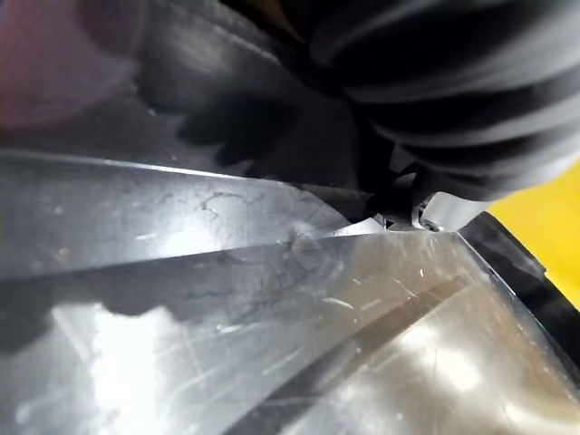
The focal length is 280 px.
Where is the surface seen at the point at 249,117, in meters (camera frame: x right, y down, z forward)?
(-0.014, -0.034, 0.084)

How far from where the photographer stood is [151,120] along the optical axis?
0.071 m

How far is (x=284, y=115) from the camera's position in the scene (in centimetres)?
8.9

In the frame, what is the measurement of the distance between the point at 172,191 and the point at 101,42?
0.036 m

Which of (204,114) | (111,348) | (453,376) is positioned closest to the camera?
(111,348)

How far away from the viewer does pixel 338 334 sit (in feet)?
0.304

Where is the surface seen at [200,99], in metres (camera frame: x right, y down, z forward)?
(-0.025, -0.035, 0.073)

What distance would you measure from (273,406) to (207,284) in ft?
0.112

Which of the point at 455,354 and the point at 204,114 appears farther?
the point at 455,354

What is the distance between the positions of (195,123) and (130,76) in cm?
1.8

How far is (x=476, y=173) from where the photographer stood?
0.276 ft

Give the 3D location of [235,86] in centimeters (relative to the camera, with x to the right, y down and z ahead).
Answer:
(-1.6, -3.9, 7.5)

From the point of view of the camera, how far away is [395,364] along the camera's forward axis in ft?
0.328

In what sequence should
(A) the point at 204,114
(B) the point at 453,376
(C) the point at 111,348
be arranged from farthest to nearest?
(B) the point at 453,376, (A) the point at 204,114, (C) the point at 111,348

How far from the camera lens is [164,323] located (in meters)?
0.064

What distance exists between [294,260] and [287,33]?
0.217 ft

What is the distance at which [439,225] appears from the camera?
0.119 m

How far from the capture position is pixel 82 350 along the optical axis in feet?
0.174

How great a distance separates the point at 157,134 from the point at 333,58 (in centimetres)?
4.9

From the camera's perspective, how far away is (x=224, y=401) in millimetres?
62

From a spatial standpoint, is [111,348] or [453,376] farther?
[453,376]

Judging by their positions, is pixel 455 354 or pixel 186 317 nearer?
pixel 186 317

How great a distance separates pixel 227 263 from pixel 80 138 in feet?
0.153
